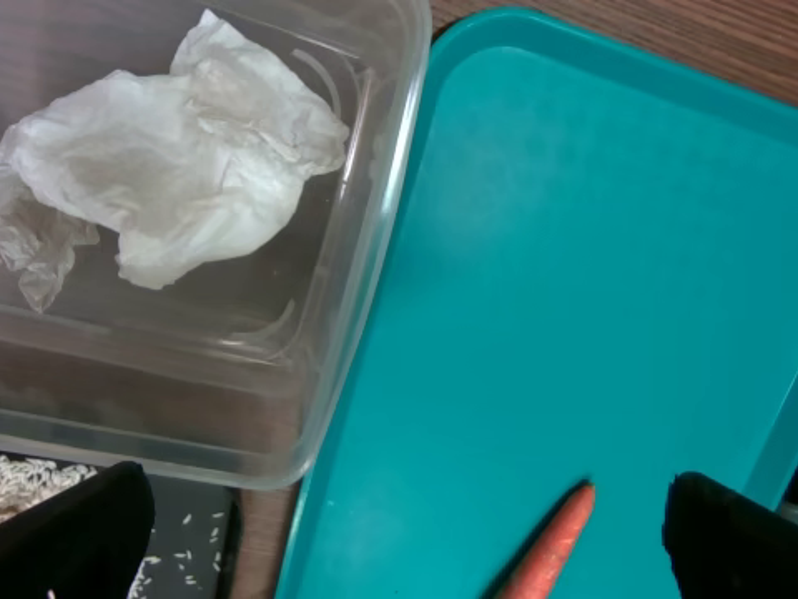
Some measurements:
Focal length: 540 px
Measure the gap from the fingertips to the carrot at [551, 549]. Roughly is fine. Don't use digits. twenty-seven centimetres
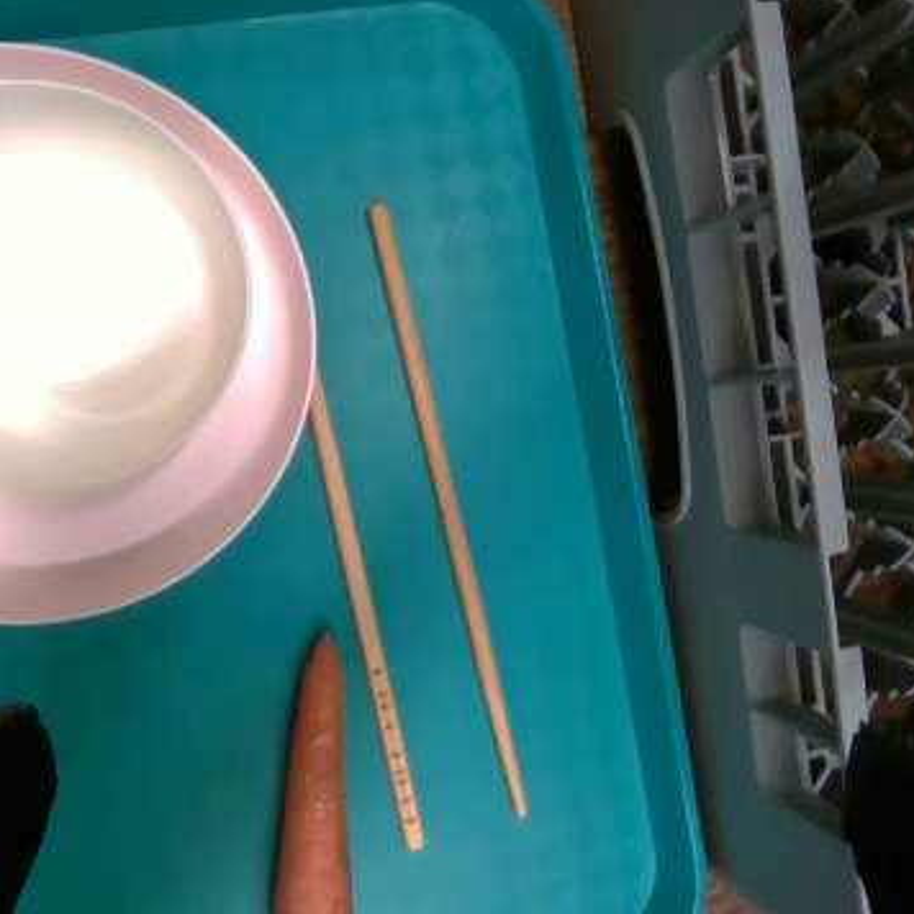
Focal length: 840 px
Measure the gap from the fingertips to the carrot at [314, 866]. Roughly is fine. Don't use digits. twenty-three centimetres
